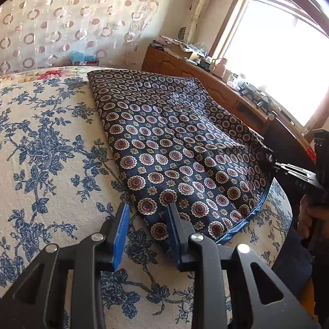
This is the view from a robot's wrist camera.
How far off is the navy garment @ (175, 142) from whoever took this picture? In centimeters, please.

19.5cm

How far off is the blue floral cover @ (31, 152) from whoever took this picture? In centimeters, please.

11.8cm

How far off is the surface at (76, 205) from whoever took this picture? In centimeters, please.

10.9cm

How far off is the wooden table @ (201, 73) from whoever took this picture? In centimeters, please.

130.6cm

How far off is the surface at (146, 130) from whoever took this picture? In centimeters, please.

18.7cm

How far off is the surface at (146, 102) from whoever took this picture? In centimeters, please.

23.2cm

